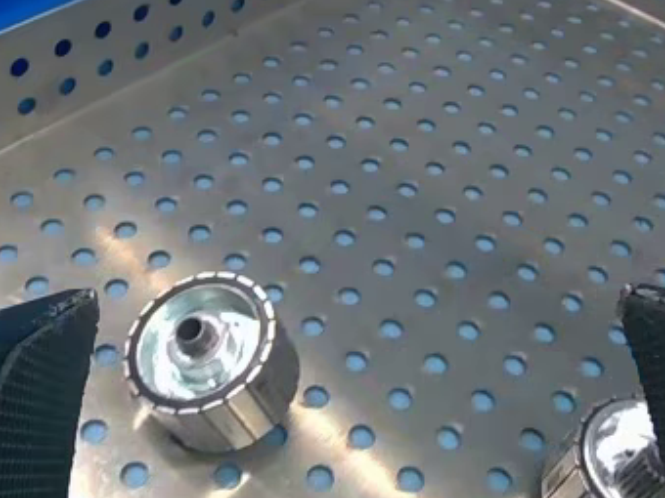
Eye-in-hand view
(1) Please estimate how far the spot at pixel x=210, y=362 lies from the spot at x=335, y=389. No need to be exact. Tell me briefly.
Solution: About 47 millimetres, straight-line.
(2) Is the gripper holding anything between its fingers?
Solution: No, the gripper's fingers are open and not holding anything.
(3) Tell me the distance from the viewpoint to the spot at pixel x=210, y=362. No need to be exact. Tell me briefly.
Solution: Roughly 184 millimetres.
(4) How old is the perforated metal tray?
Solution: The photo can't show how old the tray is.
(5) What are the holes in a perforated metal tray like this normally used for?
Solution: Draining liquid or letting air through
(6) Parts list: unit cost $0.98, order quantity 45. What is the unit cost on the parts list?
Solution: The unit cost is $0.98.
(7) Of the spot at x=253, y=471 and the spot at x=446, y=163, which has the smaller depth? Tell me briefly.
Solution: I'd say the spot at x=253, y=471.
